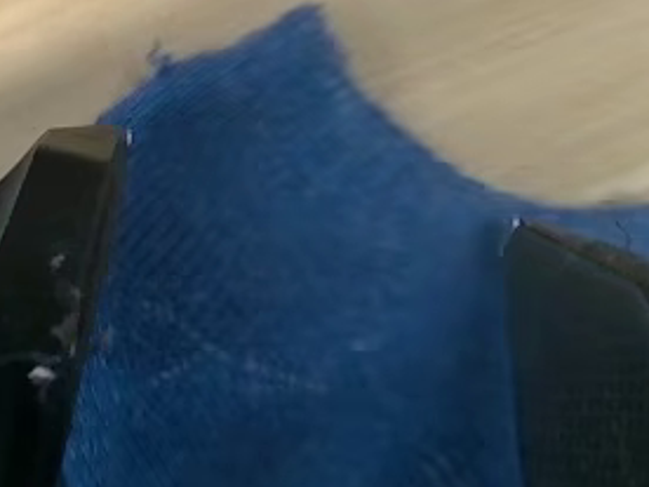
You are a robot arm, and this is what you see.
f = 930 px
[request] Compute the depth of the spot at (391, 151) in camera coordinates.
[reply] 0.123 metres
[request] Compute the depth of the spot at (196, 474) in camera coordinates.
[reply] 0.103 metres
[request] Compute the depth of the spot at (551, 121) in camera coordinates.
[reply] 0.132 metres
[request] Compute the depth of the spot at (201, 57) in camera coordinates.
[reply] 0.120 metres
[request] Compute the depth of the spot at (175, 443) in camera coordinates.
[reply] 0.103 metres
